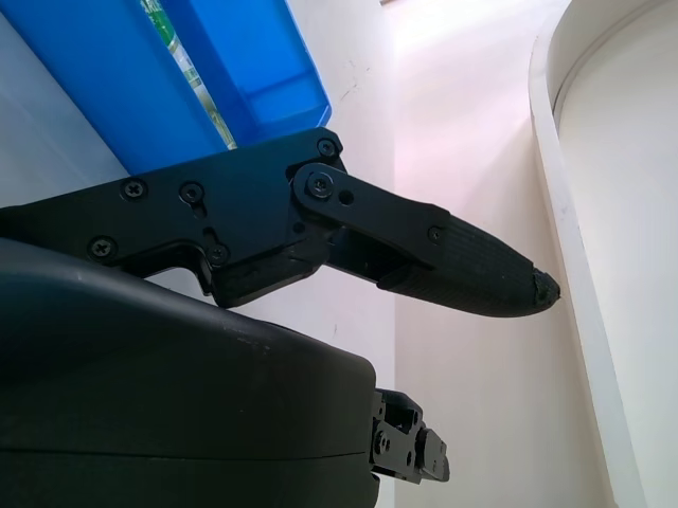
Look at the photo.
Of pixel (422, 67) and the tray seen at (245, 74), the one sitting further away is pixel (422, 67).
